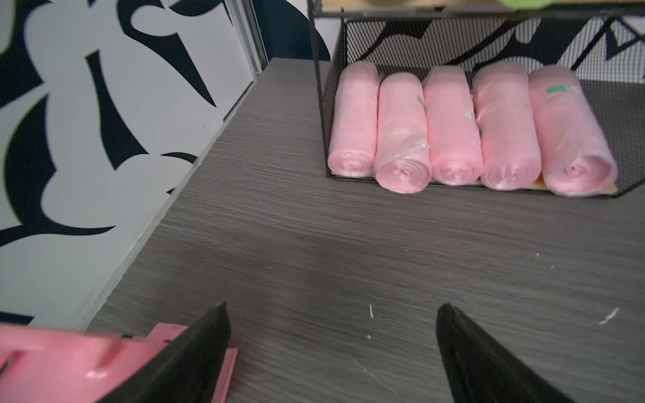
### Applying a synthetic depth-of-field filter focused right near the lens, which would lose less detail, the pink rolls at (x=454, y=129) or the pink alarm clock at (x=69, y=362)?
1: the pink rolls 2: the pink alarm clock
2

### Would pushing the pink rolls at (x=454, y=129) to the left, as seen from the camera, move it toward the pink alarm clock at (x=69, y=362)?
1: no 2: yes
2

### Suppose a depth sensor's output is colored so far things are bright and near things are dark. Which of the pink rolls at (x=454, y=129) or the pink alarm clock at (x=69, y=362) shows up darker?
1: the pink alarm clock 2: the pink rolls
1

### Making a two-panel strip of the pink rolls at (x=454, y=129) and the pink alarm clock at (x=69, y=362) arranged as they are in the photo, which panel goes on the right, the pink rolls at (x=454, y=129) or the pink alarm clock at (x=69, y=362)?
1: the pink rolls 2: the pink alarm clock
1

